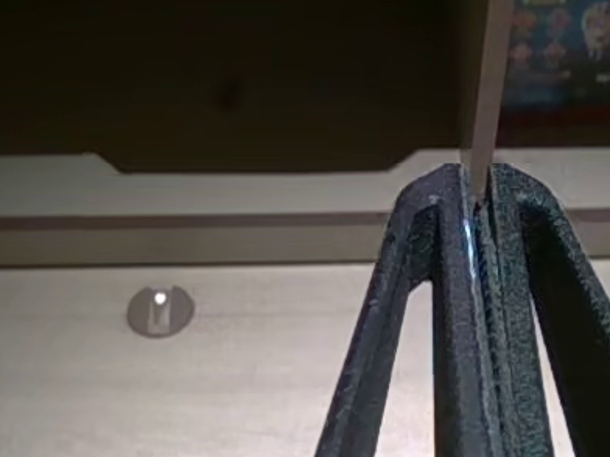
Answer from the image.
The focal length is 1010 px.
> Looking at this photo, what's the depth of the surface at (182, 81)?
996 mm from the camera.
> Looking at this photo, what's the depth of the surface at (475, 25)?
793 mm from the camera.
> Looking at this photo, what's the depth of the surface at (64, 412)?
859 mm from the camera.
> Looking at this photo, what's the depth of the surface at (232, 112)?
966 mm from the camera.
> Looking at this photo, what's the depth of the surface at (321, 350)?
880 mm from the camera.
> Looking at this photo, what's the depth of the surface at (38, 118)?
971 mm from the camera.
